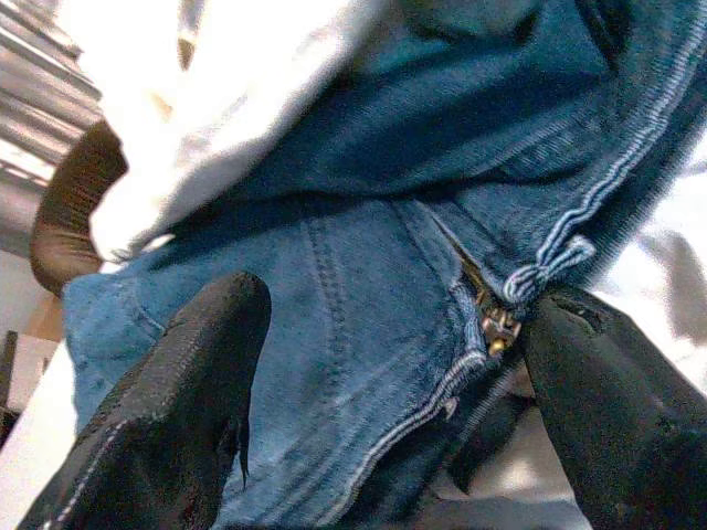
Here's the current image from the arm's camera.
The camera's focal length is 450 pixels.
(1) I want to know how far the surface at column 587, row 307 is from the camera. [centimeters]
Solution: Approximately 7.9 cm
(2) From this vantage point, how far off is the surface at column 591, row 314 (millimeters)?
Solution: Approximately 78 mm
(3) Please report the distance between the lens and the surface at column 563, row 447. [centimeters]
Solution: Approximately 8.1 cm
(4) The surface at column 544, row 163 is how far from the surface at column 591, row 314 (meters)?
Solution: Approximately 0.045 m
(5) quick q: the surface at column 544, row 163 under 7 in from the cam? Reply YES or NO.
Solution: YES
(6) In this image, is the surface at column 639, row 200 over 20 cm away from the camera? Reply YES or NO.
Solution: NO
